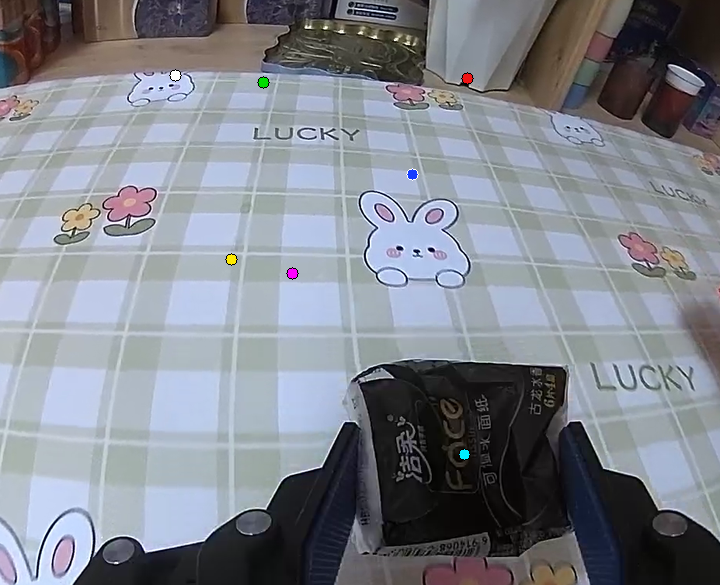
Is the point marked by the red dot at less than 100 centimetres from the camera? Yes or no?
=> Yes
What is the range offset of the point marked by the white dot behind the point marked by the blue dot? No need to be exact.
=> 7 centimetres
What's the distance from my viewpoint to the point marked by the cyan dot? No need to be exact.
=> 10 centimetres
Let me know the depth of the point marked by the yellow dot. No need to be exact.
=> 29 centimetres
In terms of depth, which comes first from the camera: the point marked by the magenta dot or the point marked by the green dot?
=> The point marked by the magenta dot
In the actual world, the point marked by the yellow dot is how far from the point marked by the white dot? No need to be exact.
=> 29 centimetres
